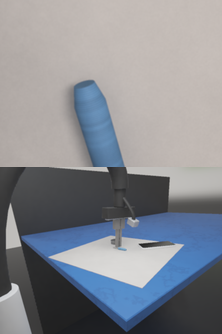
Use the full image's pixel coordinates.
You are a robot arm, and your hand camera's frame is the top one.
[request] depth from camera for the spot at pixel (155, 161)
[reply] Roughly 5.0 in
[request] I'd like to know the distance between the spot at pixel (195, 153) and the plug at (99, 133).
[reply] Roughly 1.6 in
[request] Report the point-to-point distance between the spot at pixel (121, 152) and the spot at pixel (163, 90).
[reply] Roughly 1.1 in
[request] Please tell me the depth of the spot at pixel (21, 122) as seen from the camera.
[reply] Roughly 4.6 in
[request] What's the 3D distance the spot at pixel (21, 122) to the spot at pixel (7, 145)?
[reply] Roughly 0.4 in
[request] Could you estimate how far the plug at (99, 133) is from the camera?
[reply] Roughly 4.3 in
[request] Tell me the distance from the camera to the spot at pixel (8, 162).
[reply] Roughly 4.8 in
